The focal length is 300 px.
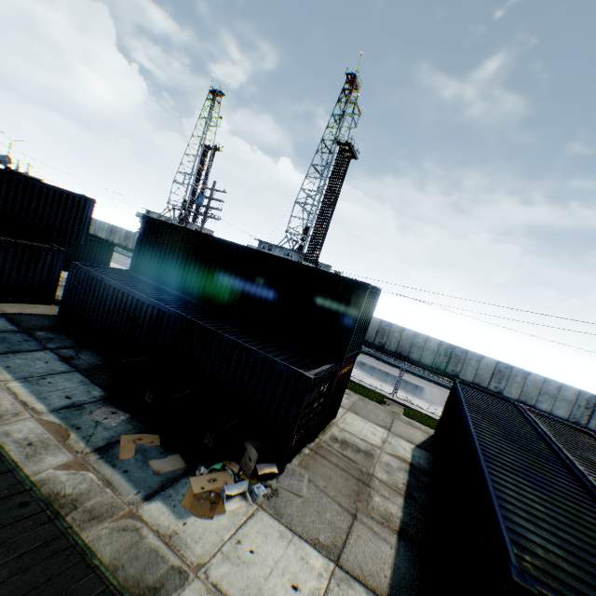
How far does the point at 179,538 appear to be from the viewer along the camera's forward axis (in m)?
5.85

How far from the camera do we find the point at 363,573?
20.9 feet

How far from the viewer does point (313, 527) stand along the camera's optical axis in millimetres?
7102

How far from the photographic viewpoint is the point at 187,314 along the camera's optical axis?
11.1 meters

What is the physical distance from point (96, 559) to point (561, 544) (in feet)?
21.1

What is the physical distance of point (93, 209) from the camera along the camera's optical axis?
57.0 ft

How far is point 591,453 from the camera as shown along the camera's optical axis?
995 centimetres

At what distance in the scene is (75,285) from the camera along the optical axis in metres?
13.1

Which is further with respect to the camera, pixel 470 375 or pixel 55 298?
pixel 470 375

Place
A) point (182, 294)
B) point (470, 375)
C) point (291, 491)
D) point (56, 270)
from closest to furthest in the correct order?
point (291, 491) → point (182, 294) → point (56, 270) → point (470, 375)

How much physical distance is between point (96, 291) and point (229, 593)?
1165cm

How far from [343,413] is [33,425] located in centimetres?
1111

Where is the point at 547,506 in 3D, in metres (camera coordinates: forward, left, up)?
(5.65, -4.72, -3.95)

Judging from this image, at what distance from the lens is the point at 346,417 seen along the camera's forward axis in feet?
44.6

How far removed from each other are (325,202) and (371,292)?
135ft

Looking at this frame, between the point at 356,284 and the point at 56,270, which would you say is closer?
the point at 356,284

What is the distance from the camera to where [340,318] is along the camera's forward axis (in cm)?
1080

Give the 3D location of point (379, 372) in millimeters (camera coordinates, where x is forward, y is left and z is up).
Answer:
(24484, -6695, -6083)

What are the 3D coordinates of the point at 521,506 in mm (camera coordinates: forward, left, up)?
(5359, -4011, -3743)

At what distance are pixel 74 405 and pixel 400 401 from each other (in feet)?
53.3

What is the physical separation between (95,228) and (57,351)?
5258cm

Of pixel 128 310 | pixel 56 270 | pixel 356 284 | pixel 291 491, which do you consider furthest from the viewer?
pixel 56 270

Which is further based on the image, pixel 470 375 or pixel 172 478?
pixel 470 375
